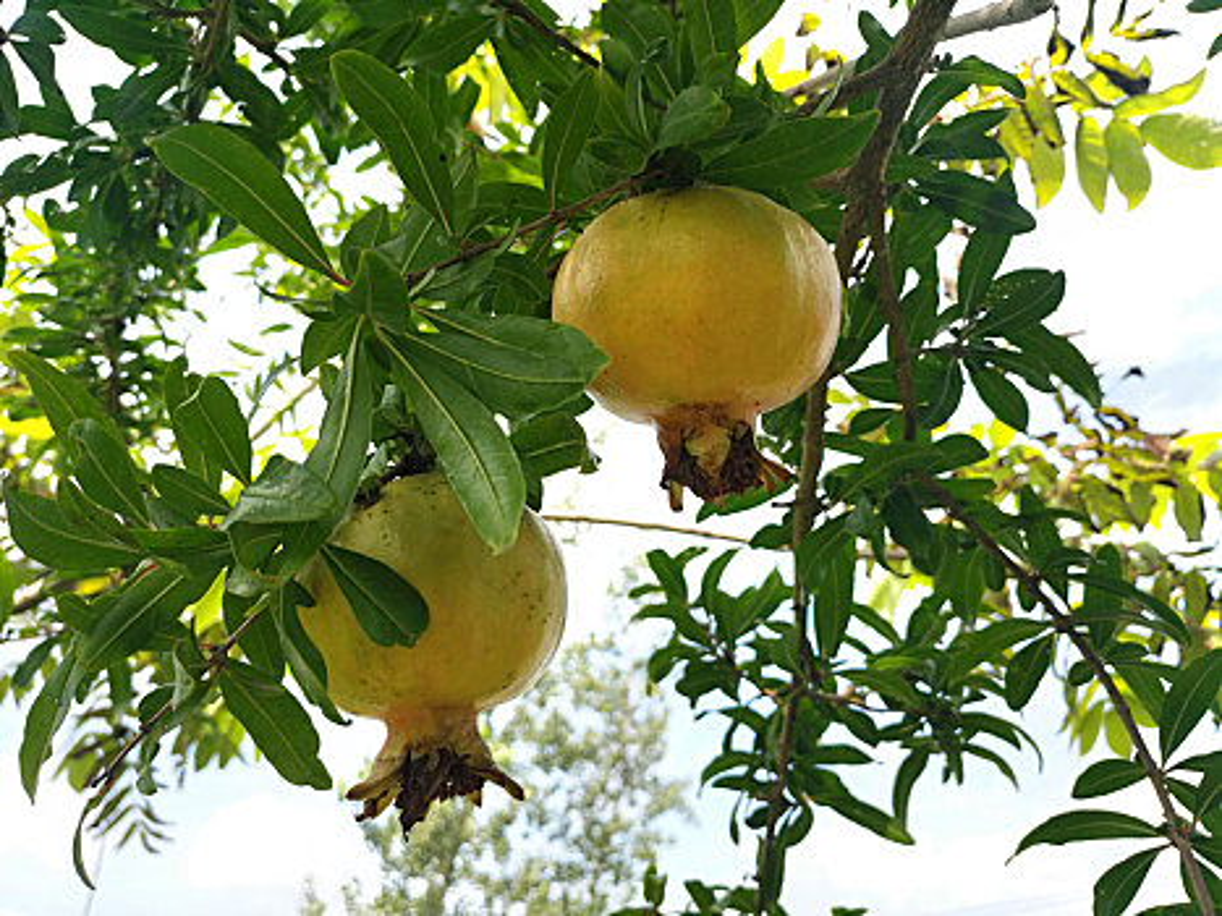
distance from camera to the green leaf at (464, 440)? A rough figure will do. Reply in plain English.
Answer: From the viewpoint of this photo, the green leaf at (464, 440) is 0.47 m away.
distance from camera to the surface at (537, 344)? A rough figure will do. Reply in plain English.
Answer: From the viewpoint of this photo, the surface at (537, 344) is 0.48 m away.
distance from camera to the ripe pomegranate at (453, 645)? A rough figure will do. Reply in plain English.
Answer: From the viewpoint of this photo, the ripe pomegranate at (453, 645) is 0.51 m away.
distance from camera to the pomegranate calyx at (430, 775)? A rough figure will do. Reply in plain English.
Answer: From the viewpoint of this photo, the pomegranate calyx at (430, 775) is 0.53 m away.
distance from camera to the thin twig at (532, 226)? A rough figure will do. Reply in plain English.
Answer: From the viewpoint of this photo, the thin twig at (532, 226) is 0.54 m away.
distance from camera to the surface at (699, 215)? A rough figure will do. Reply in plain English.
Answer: From the viewpoint of this photo, the surface at (699, 215) is 0.50 m away.
